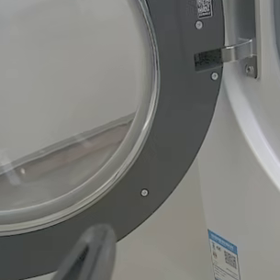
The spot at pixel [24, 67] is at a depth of 0.388 meters.
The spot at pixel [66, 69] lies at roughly 0.400 meters from the camera.
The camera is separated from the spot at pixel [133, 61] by 0.413 meters.
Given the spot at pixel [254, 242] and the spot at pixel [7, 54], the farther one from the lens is the spot at pixel [254, 242].
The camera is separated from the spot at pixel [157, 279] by 0.761 meters.
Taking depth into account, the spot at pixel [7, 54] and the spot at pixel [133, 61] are 0.104 meters apart.
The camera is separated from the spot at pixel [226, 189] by 0.566 meters.
